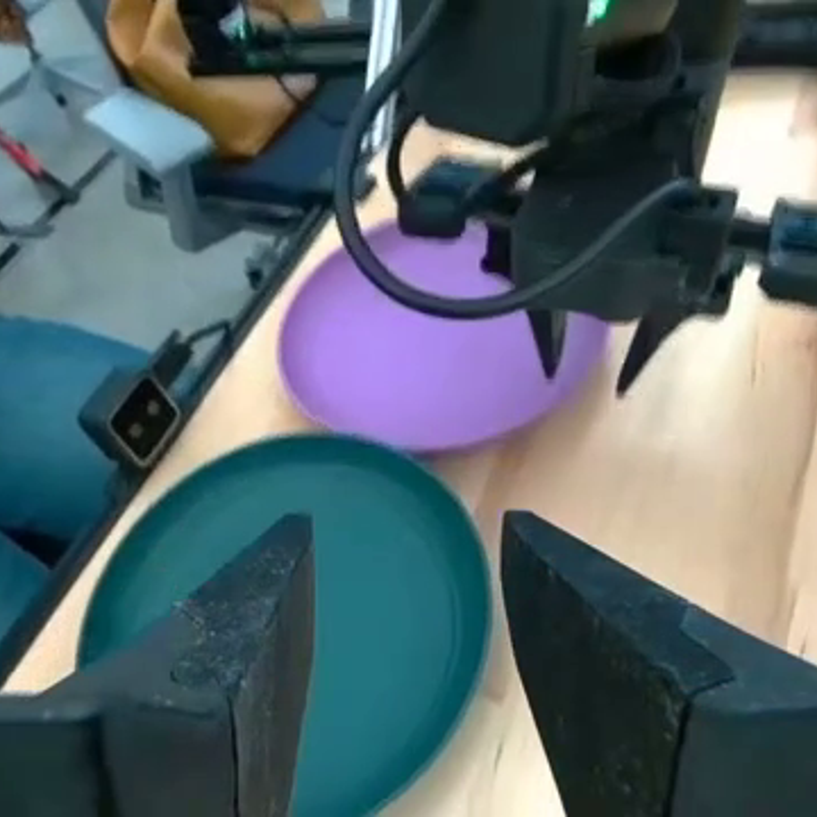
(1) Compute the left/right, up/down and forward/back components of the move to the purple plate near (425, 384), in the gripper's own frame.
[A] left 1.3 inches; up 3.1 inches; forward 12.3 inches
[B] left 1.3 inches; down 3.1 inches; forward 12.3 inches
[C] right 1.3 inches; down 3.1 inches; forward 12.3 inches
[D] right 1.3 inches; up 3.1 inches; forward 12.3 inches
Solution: C
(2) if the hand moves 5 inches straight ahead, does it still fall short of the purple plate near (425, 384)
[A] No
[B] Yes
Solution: B
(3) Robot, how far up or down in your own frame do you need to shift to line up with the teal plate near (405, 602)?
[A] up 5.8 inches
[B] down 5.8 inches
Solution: B
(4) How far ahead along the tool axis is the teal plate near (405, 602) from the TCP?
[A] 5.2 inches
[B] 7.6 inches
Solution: B
